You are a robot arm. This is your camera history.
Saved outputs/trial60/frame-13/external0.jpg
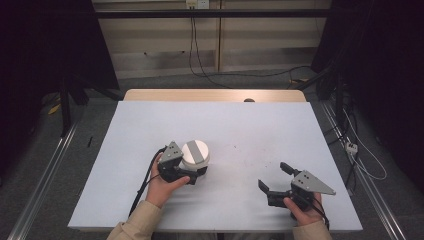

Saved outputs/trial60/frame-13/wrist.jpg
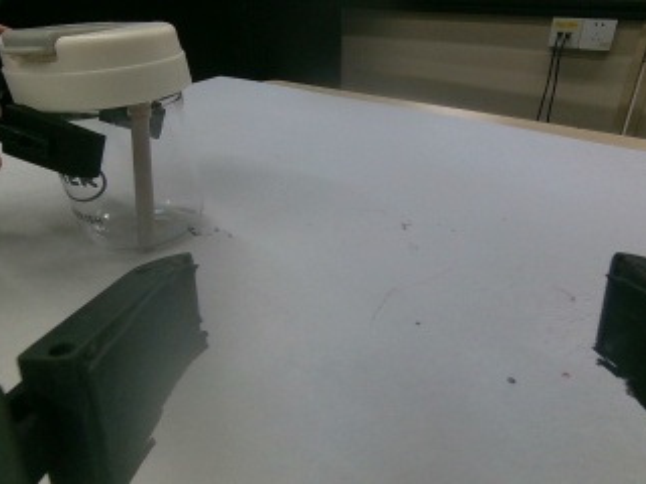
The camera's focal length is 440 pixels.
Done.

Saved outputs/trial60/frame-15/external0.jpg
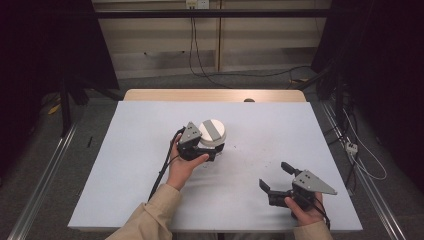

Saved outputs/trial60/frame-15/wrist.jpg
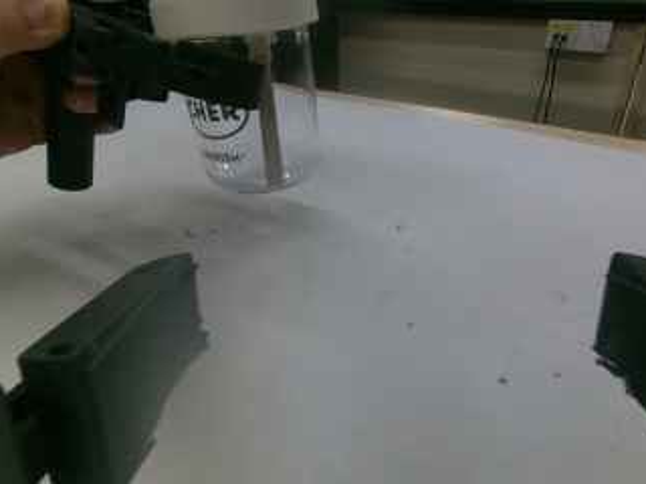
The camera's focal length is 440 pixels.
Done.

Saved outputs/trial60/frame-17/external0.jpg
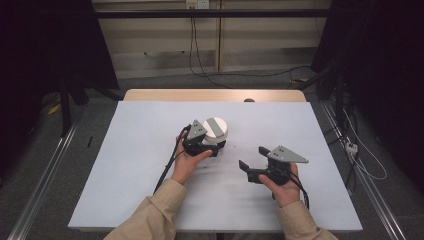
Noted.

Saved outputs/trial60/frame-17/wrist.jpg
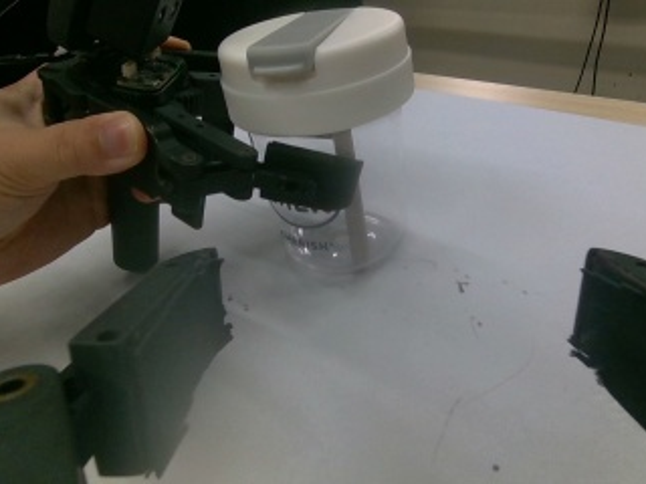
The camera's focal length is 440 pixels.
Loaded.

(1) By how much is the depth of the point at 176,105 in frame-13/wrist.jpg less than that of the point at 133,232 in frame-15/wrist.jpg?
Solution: 0.046m
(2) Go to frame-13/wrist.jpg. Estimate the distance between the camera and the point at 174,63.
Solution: Approx. 0.229m
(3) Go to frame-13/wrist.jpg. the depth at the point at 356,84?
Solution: Approx. 1.745m
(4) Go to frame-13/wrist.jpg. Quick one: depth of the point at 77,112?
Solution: Approx. 0.211m
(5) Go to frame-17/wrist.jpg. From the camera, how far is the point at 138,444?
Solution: Approx. 0.069m
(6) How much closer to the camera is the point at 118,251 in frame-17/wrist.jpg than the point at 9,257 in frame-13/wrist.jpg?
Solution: 0.038m
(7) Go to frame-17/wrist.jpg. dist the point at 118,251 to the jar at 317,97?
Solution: Approx. 0.137m
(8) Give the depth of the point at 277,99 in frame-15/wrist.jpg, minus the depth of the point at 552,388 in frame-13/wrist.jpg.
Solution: 0.064m
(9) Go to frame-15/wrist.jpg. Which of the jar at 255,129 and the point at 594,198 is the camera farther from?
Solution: The point at 594,198
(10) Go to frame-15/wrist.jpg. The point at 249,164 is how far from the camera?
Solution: Approx. 0.241m
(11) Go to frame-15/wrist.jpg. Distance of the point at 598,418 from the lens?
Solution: Approx. 0.148m
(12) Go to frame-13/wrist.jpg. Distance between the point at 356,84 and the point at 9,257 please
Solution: Approx. 1.640m
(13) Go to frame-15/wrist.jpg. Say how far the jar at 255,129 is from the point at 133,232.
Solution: Approx. 0.115m
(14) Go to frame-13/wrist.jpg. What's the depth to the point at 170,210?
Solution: Approx. 0.258m
